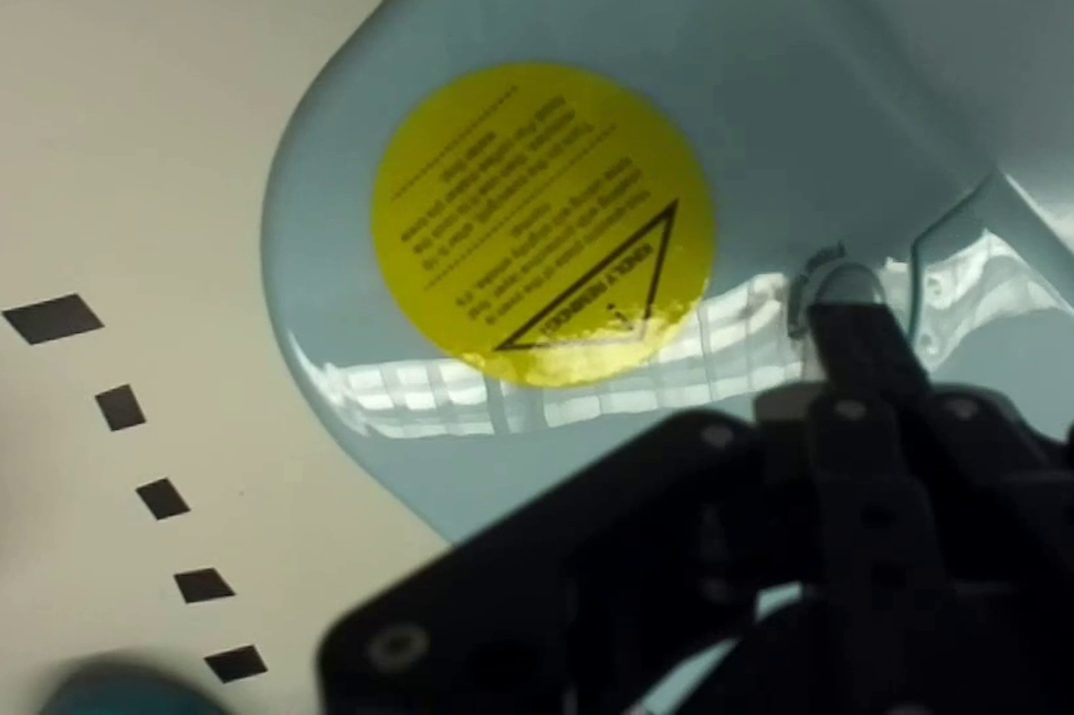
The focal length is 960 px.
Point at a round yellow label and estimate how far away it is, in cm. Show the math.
Position in the image: (545, 222)
Endpoints: (372, 225), (714, 225)
Size in the image = 714 - 372 = 342 px
Real size ≈ 6.4 cm
Distance from the camera = focal length · real size / size in the image = 960 · 6.4 / 342 = 18.0 cm
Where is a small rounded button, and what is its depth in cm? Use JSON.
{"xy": [846, 287], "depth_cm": 17.9}
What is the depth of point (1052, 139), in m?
0.176
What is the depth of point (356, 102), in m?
0.173
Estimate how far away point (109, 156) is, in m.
0.402
